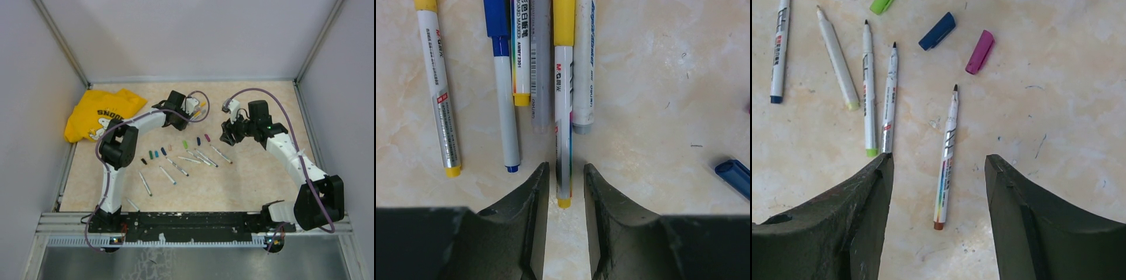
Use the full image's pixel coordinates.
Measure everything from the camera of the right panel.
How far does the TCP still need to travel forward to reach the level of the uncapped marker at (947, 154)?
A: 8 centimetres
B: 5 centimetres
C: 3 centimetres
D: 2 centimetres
A
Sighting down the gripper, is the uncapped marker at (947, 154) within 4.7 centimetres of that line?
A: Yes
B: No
B
